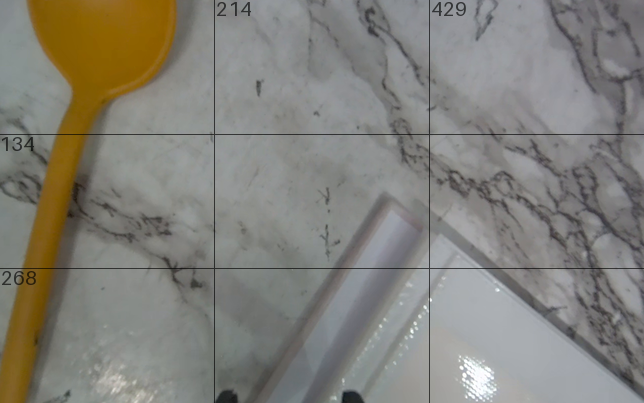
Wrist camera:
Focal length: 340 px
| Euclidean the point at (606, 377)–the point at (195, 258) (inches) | 5 |
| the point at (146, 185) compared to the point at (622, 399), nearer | point at (146, 185) |
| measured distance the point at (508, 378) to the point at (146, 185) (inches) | 5 |
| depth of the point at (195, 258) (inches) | 4 |
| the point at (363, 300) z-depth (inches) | 4 |
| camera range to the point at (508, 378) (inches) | 4 |
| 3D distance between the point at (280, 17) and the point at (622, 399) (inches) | 6 |
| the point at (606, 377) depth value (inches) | 5 |
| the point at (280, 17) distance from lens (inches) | 4 |
